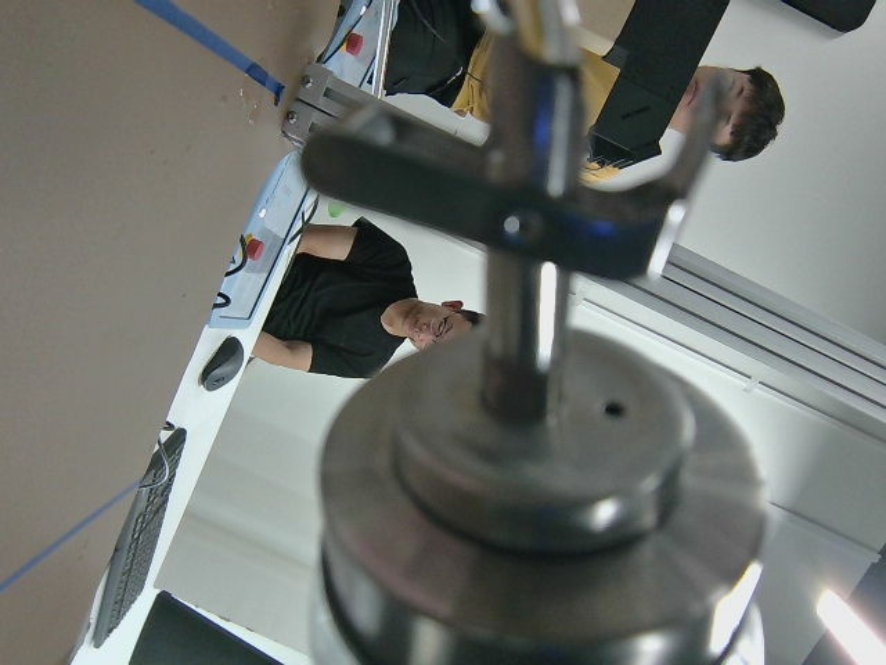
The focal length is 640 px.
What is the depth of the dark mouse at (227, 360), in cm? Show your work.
Actual span ≈ 9.5 cm
Edges: (205, 389), (240, 344)
Apparent span = sqrt((240 - 205)^2 + (389 - 344)^2) = 57 px
Distance from the camera = focal length * actual span / apparent span = 640 * 9.5 / 57 = 106.7 cm
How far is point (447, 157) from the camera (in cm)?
11.6
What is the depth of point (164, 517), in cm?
117.4
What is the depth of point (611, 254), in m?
0.111
